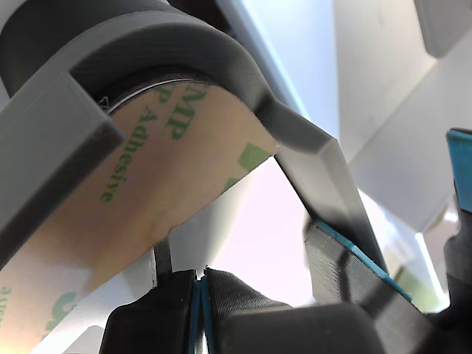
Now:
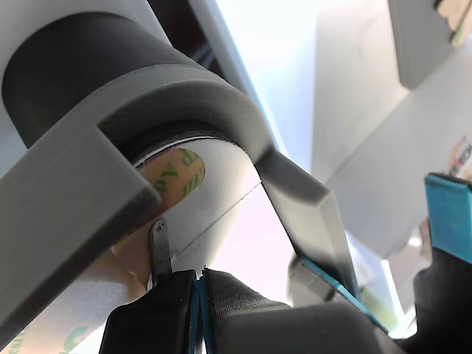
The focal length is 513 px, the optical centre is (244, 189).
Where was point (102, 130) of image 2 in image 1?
[73, 76]
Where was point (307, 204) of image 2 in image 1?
[308, 153]
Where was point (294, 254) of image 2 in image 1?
[308, 216]
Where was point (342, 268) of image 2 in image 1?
[358, 228]
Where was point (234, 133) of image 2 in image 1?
[225, 80]
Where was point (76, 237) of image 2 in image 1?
[36, 180]
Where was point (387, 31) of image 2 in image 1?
out of view
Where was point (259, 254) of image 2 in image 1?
[266, 214]
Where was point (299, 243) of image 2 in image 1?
[311, 202]
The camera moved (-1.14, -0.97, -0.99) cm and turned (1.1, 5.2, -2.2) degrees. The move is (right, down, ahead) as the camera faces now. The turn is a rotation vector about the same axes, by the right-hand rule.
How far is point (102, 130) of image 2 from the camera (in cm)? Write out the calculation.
In image 1: (73, 76)
Lens distortion: too large to triangulate
Estimated depth ≈ 9.8 cm
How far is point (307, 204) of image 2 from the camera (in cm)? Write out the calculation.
In image 1: (308, 153)
Lens distortion: small
With the camera's turn undone = (308, 153) rotated by (-1.1, -5.2, 2.2) degrees = (262, 165)
Parallax in x = 262 − 307 = -45 px
Pixels from centre = 262 − 244 = 18 px
Depth = (focal length × move right − pixels from centre × move ahead) / parallax = (513 × (-1.14) − 18 × (-0.99)) / (-45) = (-584.82 − (-17.82)) / (-45) = -567 / (-45) = 12.6 cm
